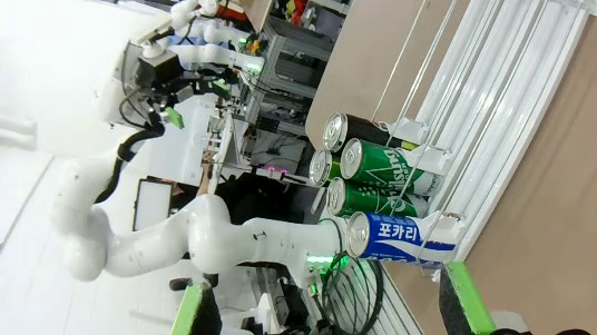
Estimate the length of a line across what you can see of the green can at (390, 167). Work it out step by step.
Actual size ≈ 5.0 cm
Edges: (386, 188), (395, 150)
Apparent size = √((395 - 386)² + (188 - 150)²) = 39 px
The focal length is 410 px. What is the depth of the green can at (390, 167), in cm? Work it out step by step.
Depth = focal length × actual size / apparent size = 410 × 5.0 / 39 = 52.6 cm
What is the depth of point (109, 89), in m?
0.607
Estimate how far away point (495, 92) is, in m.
0.485
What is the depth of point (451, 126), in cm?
54.9
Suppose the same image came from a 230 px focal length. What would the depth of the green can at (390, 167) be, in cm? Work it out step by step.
Depth = focal length × actual size / apparent size = 230 × 5.0 / 39 = 29.5 cm
